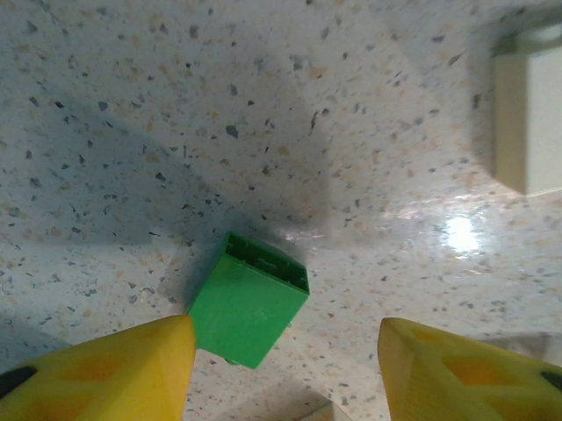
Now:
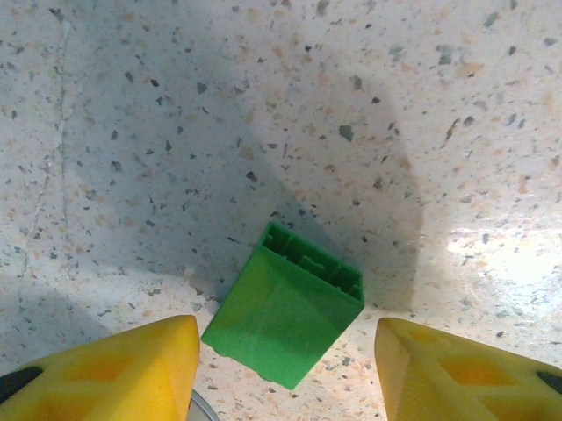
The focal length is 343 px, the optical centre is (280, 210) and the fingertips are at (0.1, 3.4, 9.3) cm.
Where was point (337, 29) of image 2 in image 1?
[209, 48]
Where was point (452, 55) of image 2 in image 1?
[302, 62]
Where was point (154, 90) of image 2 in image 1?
[60, 111]
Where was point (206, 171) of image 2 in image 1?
[120, 177]
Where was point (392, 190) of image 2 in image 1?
[278, 174]
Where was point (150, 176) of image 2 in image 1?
[69, 188]
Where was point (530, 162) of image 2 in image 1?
[376, 139]
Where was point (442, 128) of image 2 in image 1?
[306, 119]
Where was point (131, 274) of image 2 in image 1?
[65, 279]
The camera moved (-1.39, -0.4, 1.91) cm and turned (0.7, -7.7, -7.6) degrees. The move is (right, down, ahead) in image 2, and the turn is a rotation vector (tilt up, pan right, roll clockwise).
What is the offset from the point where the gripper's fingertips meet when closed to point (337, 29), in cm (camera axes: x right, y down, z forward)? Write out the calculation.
Same point in image 1: (209, 48)
Lens distortion: small
With the camera's turn undone = (209, 48) rotated by (-0.7, 7.7, 7.6) degrees = (277, 51)
Parallax in x = 277 - 337 = -60 px
Pixels from centre = 277 - 280 = -3 px
Depth = (focal length * move right - pixels from centre * move ahead) / parallax = (343 * (-1.39) - (-3) * 1.91) / (-60) = (-476.77 - (-5.73)) / (-60) = -471.04 / (-60) = 7.9 cm
Right of the camera = (x - centre x) * depth / focal length = (337 - 280) * 7.9 / 343 = 1.3 cm
Down from the camera = (y - centre y) * depth / focal length = (29 - 210) * 7.9 / 343 = -4.2 cm
From the fingertips = (right, down, depth) - fingertips = (1.3, -4.2, 7.9) - (0.1, 3.4, 9.3) = (1.2, -7.6, -1.4) cm
Between the fingers? no
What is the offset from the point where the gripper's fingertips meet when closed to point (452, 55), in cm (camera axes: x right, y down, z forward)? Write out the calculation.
Same point in image 1: (302, 62)
Lens distortion: small
With the camera's turn undone = (302, 62) rotated by (-0.7, 7.7, 7.6) degrees = (368, 71)
Parallax in x = 368 - 452 = -84 px
Pixels from centre = 368 - 280 = 88 px
Depth = (focal length * move right - pixels from centre * move ahead) / parallax = (343 * (-1.39) - 88 * 1.91) / (-84) = (-476.77 - 168.08) / (-84) = -644.85 / (-84) = 7.7 cm
Right of the camera = (x - centre x) * depth / focal length = (452 - 280) * 7.7 / 343 = 3.9 cm
Down from the camera = (y - centre y) * depth / focal length = (55 - 210) * 7.7 / 343 = -3.5 cm
From the fingertips = (right, down, depth) - fingertips = (3.9, -3.5, 7.7) - (0.1, 3.4, 9.3) = (3.8, -6.9, -1.6) cm
Between the fingers? no
